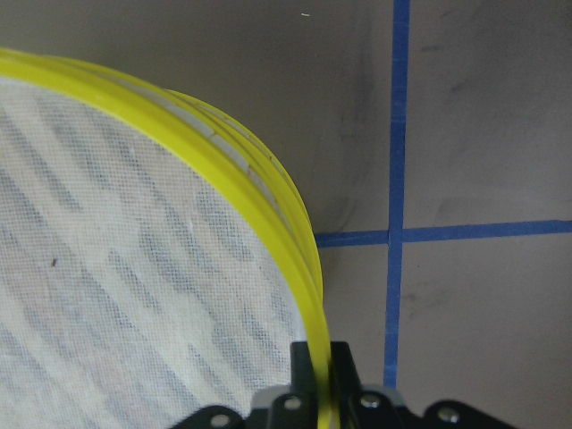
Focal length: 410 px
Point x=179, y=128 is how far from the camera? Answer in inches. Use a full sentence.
Point x=179, y=128 appears at a camera distance of 4.4in.
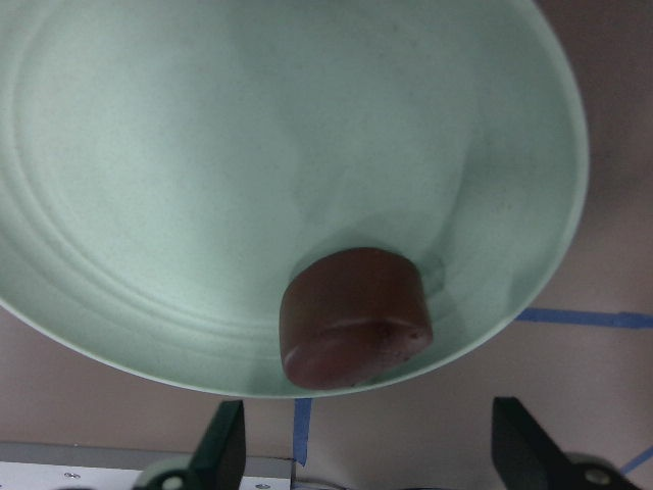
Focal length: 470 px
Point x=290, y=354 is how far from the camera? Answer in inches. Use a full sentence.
Point x=290, y=354 appears at a camera distance of 6.8in.
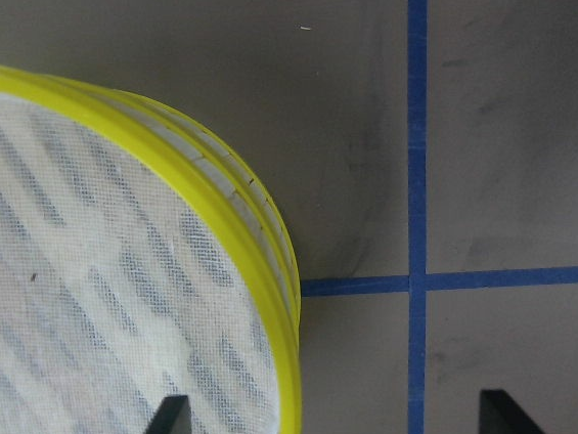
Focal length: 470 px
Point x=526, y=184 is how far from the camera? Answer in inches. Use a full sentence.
Point x=526, y=184 appears at a camera distance of 10.1in.
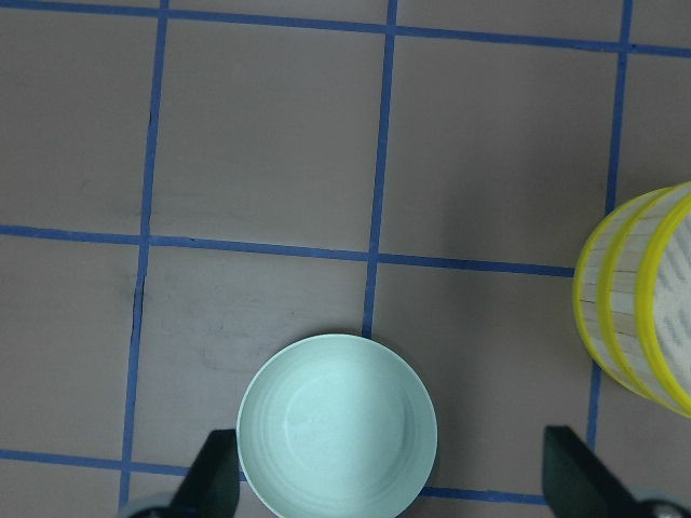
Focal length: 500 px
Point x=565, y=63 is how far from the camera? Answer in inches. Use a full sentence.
Point x=565, y=63 appears at a camera distance of 20.5in.
